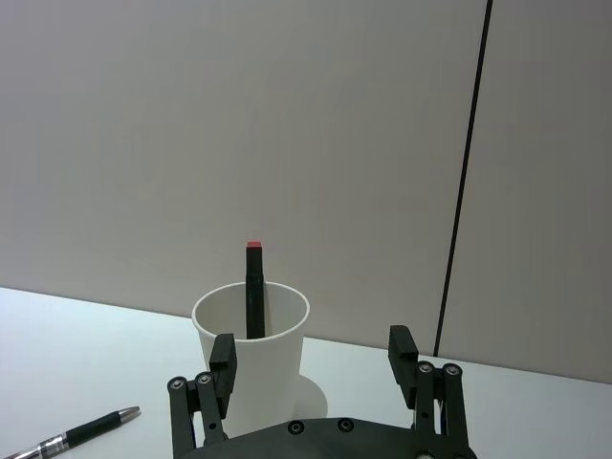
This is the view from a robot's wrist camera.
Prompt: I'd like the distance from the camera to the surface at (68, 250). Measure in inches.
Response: About 19 inches

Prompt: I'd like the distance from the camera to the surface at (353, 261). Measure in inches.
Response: About 16 inches

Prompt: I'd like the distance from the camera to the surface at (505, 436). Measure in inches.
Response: About 13 inches

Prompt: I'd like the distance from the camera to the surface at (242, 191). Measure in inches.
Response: About 16 inches

